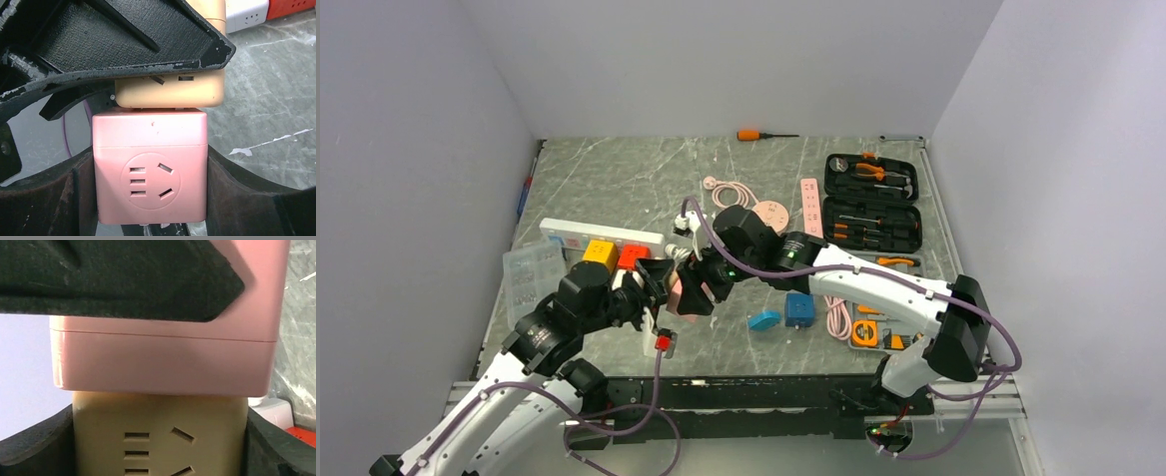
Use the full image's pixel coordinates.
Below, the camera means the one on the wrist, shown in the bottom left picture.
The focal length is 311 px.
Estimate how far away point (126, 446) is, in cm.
9.4
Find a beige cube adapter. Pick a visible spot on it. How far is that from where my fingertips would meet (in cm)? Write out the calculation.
Where the fingertips would meet: at (165, 400), depth ≈ 14.9 cm
Beige cube adapter: at (158, 473), depth ≈ 9.7 cm
Ahead = object depth − fingertip depth = 9.7 − 14.9 = -5.2 cm
Right of the fingertips ≈ 0.0 cm
Down from the fingertips ≈ 1.7 cm
Total distance = √(ahead² + right² + down²) = √((-5.2)² + 0.0² + 1.7²) = 5.5 cm
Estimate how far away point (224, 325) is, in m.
0.080
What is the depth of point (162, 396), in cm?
9.0
